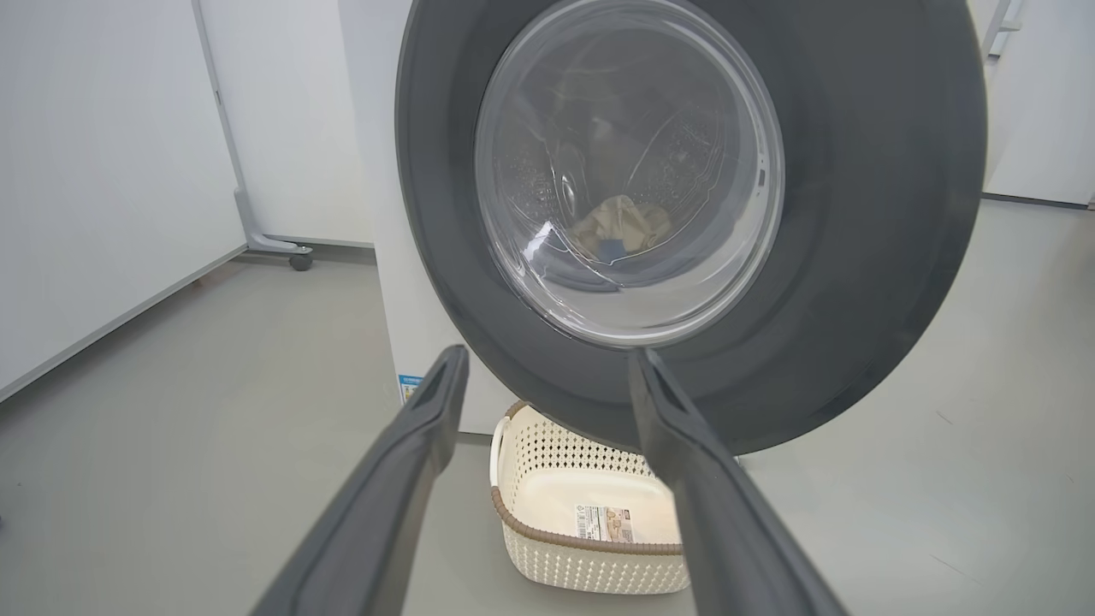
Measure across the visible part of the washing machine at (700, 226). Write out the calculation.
Physical span ≈ 53.1 cm
Opposite edges: (375, 226), (972, 226)
Span in the image = 972 - 375 = 597 px
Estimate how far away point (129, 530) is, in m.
0.535
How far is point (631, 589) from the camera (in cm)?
46.8
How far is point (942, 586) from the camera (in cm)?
51.4
